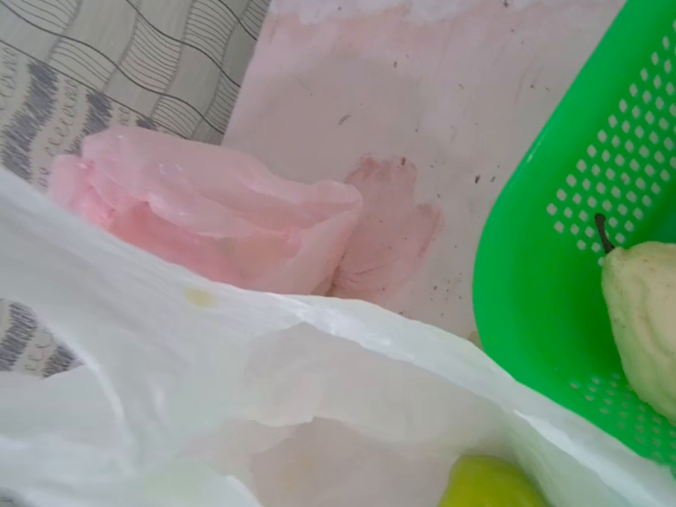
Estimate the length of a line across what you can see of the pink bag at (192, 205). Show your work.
Real span ≈ 21.3 cm
Endpoints: (54, 164), (343, 250)
Span in pixels = √((343 − 54)² + (250 − 164)²) = 302 px
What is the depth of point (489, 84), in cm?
36.5
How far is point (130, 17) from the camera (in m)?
0.528
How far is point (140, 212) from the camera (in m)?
0.327
